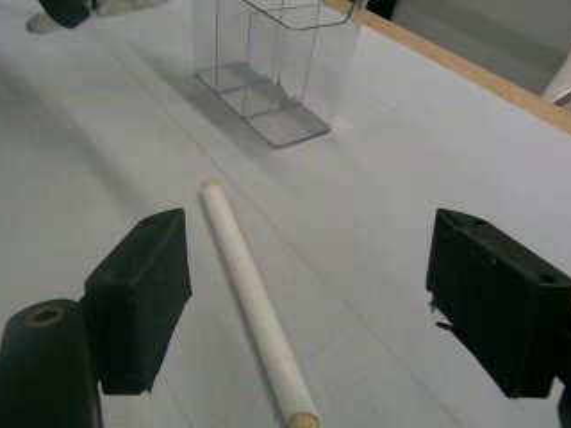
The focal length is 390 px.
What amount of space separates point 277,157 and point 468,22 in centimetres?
164.3

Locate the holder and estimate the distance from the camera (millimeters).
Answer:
(281, 61), 234 millimeters

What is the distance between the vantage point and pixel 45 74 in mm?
310

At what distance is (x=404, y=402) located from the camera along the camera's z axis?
17.0 cm

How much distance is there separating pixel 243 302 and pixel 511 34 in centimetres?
169.6

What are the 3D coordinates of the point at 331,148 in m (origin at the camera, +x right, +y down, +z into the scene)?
(0.034, -0.049, 0.291)

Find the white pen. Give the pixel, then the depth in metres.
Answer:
(248, 275), 0.193 metres

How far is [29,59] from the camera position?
32.2 cm

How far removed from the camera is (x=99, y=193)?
229 mm

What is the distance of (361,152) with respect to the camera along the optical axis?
0.293m

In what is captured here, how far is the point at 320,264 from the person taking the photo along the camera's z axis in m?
0.215

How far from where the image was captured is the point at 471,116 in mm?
353

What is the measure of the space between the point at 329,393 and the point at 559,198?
23.3 centimetres

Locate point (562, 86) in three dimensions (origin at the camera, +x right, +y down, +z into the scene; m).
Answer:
(1.117, -0.515, 1.583)

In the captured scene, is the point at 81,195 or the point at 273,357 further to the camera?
the point at 81,195

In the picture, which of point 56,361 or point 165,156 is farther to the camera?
point 165,156

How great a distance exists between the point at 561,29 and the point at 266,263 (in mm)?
1626

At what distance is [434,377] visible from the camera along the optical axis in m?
0.180

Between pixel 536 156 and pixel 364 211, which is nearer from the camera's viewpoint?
pixel 364 211
